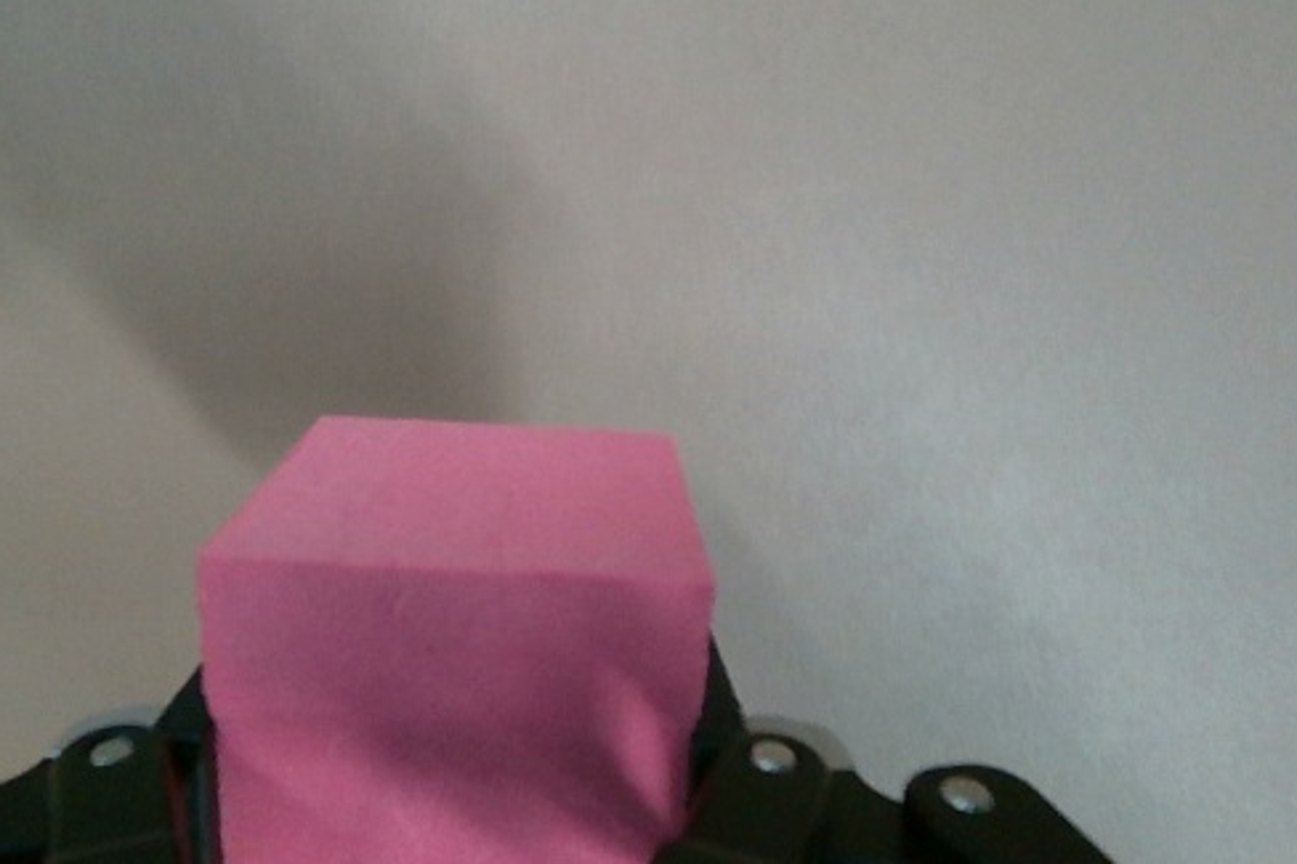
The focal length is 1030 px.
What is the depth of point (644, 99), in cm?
23.4
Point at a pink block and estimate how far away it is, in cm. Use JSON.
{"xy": [455, 615], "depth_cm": 11.4}
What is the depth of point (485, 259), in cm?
24.2
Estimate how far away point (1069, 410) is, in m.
0.244
